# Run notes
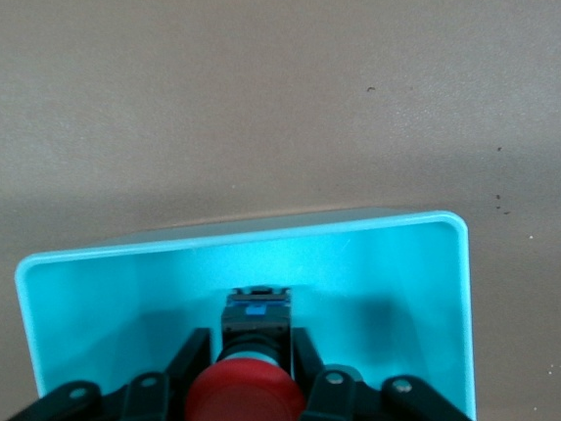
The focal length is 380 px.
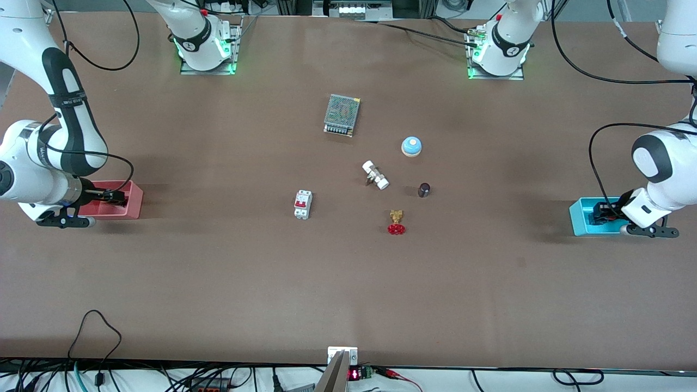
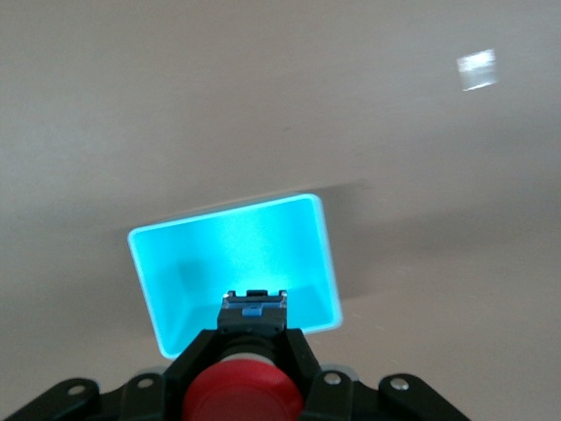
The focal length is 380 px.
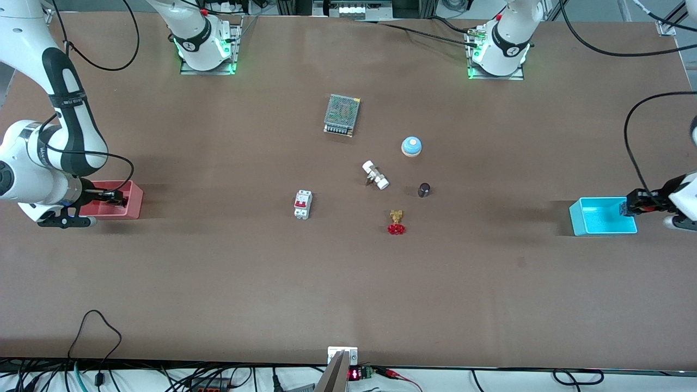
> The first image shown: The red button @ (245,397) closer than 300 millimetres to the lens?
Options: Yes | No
Yes
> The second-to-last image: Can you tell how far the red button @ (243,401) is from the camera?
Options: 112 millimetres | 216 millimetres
112 millimetres
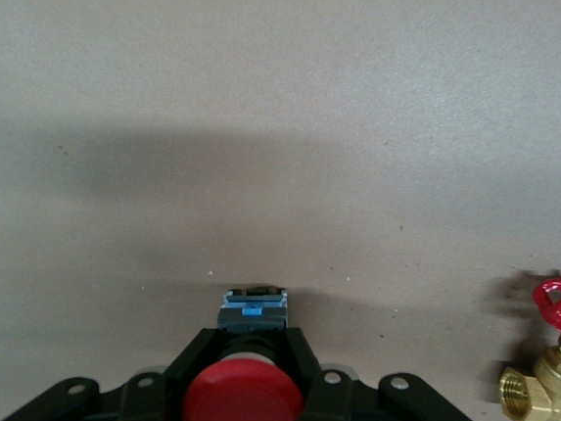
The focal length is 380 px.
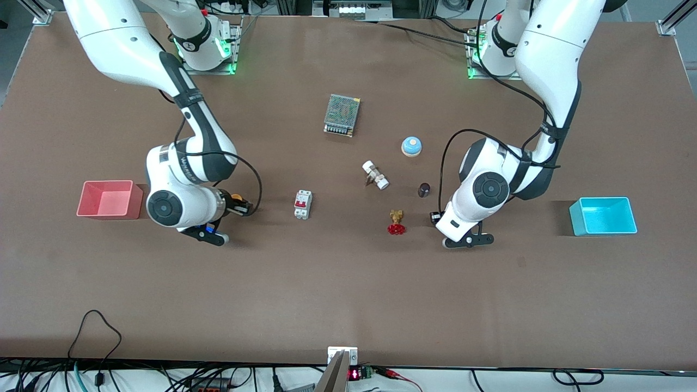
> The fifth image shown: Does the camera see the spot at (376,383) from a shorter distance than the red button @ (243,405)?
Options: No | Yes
No
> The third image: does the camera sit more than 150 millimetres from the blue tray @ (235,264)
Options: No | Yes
Yes
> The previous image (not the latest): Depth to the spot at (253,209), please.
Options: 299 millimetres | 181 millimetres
181 millimetres
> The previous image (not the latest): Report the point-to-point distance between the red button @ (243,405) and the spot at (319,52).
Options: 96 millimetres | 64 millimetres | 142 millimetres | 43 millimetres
142 millimetres
